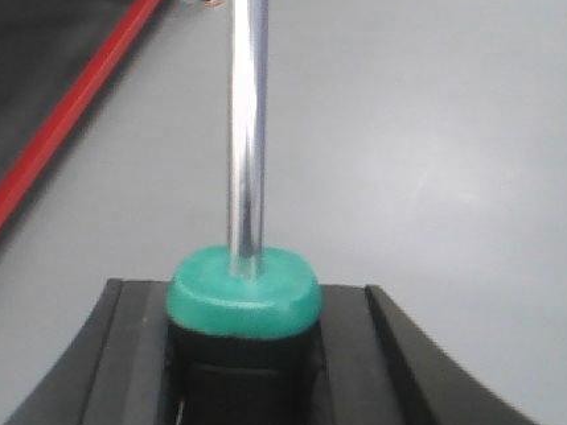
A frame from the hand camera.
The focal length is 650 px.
- Of the spot at (432, 412) and the spot at (320, 161), which lies nearer to the camera?
- the spot at (432, 412)
- Can you tell how far the spot at (168, 116) is from the camera?
- 1.64 m
- Give me the range from the camera to the spot at (448, 124).
- 1.60 m
- distance camera the spot at (198, 226)
- 1.45 m
- Find the distance between the spot at (98, 114) and the camera.
- 1.66 m
- Any idea how far the spot at (320, 161) is from the spot at (98, 114)?
- 0.61 m
- I'd like the distance from the camera to the spot at (210, 139).
- 1.60 m
- distance the spot at (198, 226) and the spot at (168, 116)
- 0.35 m
